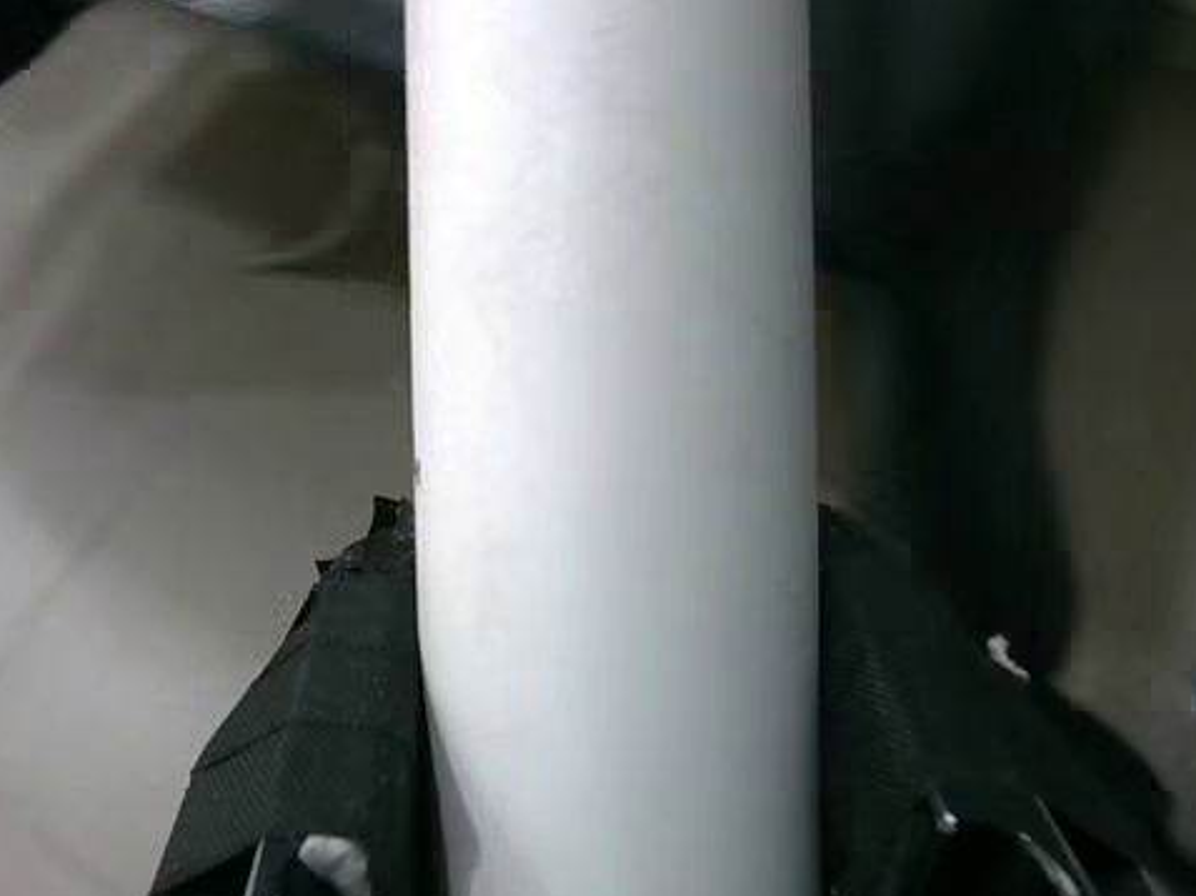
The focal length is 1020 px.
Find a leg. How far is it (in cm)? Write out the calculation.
Pixel: (609, 434)
Endpoints: (414, 433), (814, 427)
Size in the image = √((814 − 414)² + (433 − 427)²) = 400 px
Actual size ≈ 2.9 cm
Distance from the camera = focal length × actual size ÷ size in the image = 1020 × 2.9 ÷ 400 = 7.4 cm
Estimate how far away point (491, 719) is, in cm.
6.8
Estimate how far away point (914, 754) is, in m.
0.062
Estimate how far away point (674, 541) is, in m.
0.068
